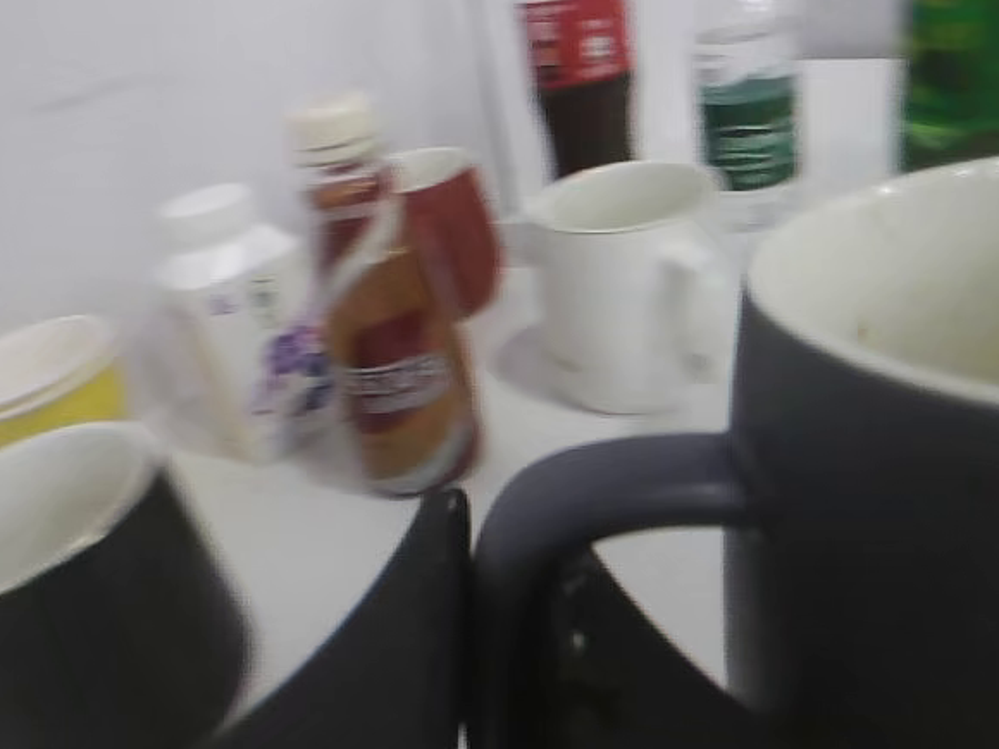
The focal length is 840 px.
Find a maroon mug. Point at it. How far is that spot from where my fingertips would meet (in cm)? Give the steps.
Where the fingertips would meet: at (488, 549), depth ≈ 12.0 cm
Maroon mug: at (446, 209), depth ≈ 46.0 cm
Ahead = object depth - fingertip depth = 46.0 - 12.0 = 34.0 cm
Right of the fingertips ≈ -1.6 cm
Down from the fingertips ≈ -9.5 cm
Distance = √(ahead² + right² + down²) = √(34.0² + (-1.6)² + (-9.5)²) = 35.3 cm
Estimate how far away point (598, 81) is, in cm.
46.0
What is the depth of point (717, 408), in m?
0.36
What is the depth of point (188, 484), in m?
0.40
